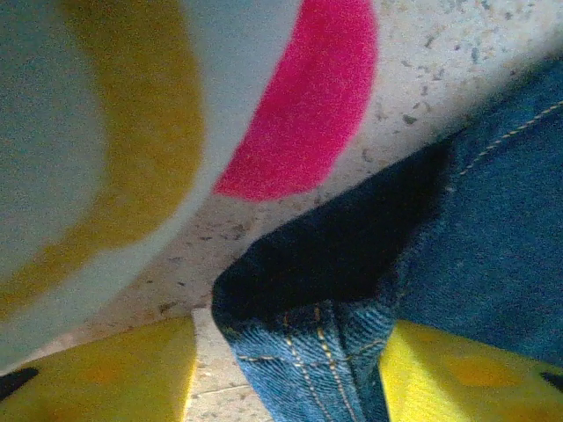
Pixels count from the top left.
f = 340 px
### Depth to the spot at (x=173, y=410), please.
3.2 inches

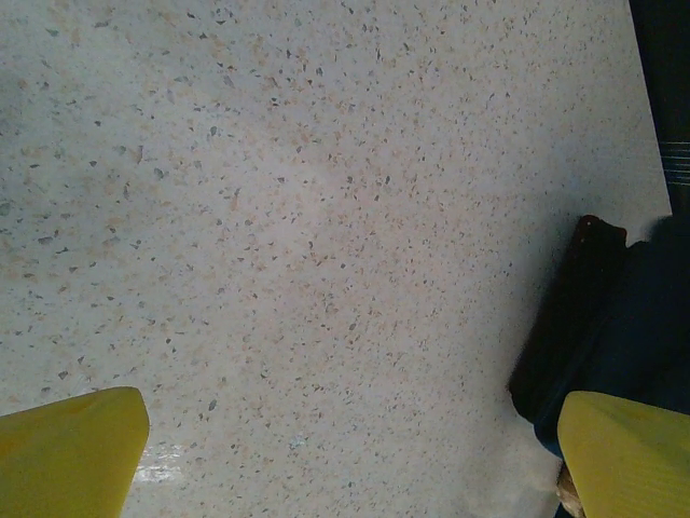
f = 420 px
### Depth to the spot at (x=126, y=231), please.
5.8 inches

